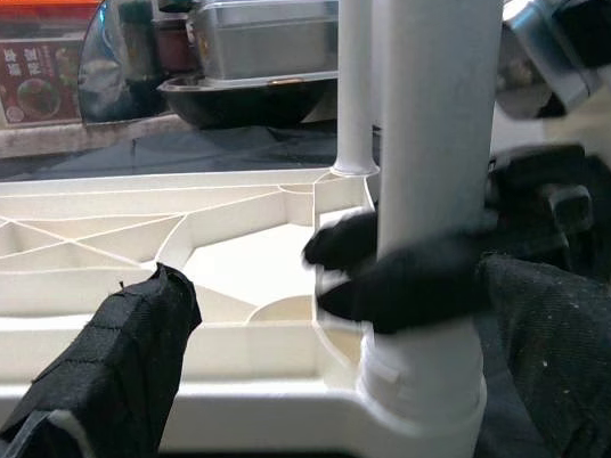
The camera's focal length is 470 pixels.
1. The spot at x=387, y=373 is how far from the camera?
By my estimate, the spot at x=387, y=373 is 156 mm from the camera.
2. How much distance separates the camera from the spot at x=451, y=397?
The depth at the spot at x=451, y=397 is 157 mm.
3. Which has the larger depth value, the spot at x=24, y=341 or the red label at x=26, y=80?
Between the spot at x=24, y=341 and the red label at x=26, y=80, the more distant from the lens is the red label at x=26, y=80.
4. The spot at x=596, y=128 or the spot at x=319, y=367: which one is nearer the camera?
Of the spot at x=596, y=128 and the spot at x=319, y=367, nearest the camera position is the spot at x=596, y=128.
